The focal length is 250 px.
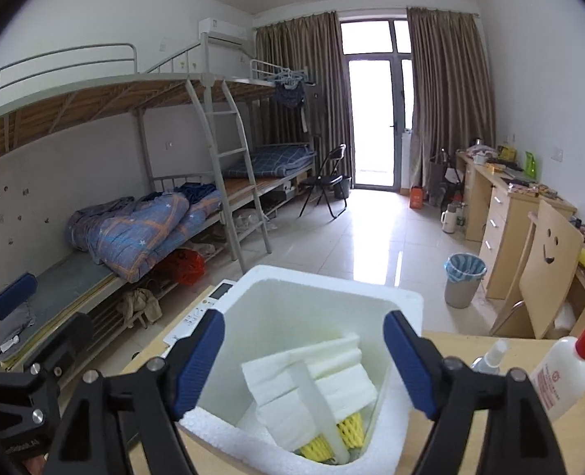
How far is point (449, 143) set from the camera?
2480mm

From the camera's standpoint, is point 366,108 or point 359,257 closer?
point 359,257

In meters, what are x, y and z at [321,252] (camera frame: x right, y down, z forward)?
(0.228, 0.119, 1.996)

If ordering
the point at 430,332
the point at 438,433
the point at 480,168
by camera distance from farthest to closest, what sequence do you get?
the point at 480,168, the point at 430,332, the point at 438,433

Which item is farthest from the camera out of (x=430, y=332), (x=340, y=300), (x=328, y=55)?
(x=328, y=55)

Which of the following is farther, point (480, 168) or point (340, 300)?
point (480, 168)

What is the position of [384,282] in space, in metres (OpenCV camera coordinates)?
(0.610, 0.300, 1.578)

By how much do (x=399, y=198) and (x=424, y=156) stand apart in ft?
2.138

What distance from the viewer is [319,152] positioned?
331.9 centimetres

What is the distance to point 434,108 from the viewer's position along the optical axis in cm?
241.2

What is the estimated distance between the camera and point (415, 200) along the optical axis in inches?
103.86

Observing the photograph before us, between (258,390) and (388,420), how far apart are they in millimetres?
107

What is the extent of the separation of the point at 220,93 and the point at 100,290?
1966 millimetres

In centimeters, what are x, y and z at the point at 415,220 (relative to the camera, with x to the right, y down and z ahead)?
(127.2, -18.1, 239.7)

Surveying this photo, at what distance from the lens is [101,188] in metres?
1.663

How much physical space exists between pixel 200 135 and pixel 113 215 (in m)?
1.624

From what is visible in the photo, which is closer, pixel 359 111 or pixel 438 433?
pixel 438 433

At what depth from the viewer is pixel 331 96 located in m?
2.929

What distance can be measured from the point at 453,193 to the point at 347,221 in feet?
3.972

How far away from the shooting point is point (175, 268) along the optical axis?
61.81 inches

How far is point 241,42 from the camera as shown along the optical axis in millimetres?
2657

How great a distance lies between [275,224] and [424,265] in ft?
4.945

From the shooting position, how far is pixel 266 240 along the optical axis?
2038 millimetres
